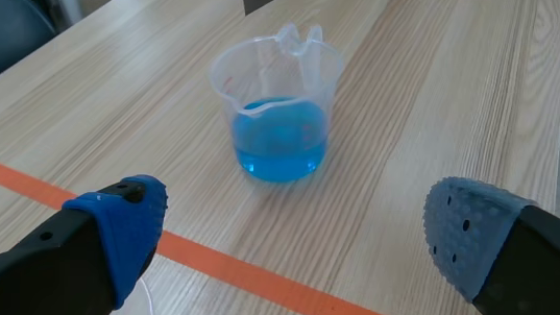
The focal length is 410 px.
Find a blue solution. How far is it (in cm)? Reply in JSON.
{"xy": [280, 143], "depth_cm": 29.5}
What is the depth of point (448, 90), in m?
0.40
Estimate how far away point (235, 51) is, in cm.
31.2
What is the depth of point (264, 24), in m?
0.52
